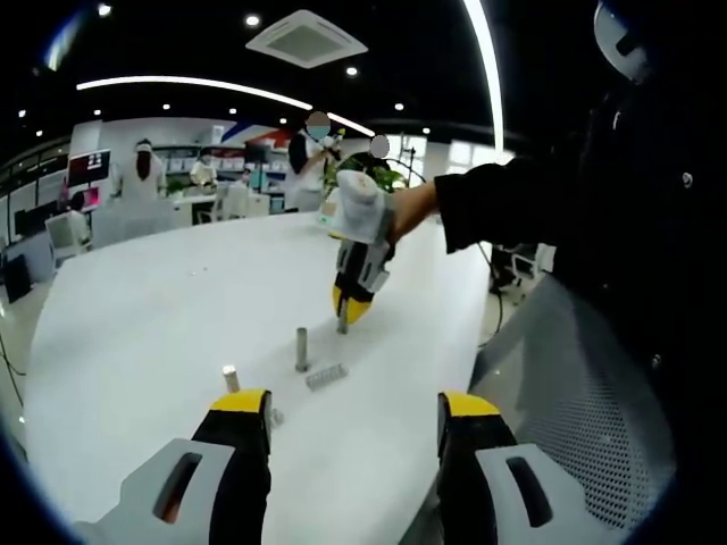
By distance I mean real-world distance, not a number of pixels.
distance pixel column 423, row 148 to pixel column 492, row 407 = 525.1 centimeters.
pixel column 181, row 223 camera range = 208.9 centimeters.
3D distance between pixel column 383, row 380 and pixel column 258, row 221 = 110.1 centimeters.
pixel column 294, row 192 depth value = 152.6 centimeters.
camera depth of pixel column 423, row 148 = 432.6 centimeters.
